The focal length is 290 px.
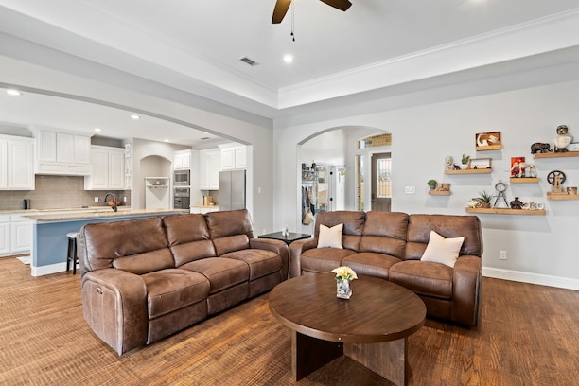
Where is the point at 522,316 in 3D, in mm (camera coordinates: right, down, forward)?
(2310, 1224, 2894)

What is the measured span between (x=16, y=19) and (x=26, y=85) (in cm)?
68

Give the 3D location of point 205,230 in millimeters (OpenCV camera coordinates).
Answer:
(-1065, 476, 3689)

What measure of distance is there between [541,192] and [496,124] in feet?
3.55

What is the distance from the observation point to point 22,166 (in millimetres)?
6065

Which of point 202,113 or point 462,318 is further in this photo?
point 202,113

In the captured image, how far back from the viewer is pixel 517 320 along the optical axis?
2.81 m

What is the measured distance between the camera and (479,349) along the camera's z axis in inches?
90.9

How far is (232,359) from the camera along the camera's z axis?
7.20ft

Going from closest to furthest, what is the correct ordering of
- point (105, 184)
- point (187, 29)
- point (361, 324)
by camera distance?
point (361, 324) < point (187, 29) < point (105, 184)

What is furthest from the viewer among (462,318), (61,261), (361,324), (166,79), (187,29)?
(61,261)

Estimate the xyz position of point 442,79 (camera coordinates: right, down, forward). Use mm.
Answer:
(2084, -1542, 3984)

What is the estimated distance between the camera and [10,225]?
5619mm

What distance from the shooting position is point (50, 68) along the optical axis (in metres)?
3.12

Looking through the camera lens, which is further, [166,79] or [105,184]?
[105,184]

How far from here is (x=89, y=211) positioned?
19.9 ft

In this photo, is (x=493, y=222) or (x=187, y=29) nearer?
(x=187, y=29)

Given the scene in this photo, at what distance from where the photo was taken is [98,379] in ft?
6.41

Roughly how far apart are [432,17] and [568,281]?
3.68 meters

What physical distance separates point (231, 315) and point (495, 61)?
416cm

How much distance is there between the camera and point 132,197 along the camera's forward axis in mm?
7730

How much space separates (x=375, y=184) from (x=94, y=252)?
646 centimetres

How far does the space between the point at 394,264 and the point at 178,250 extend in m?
2.38
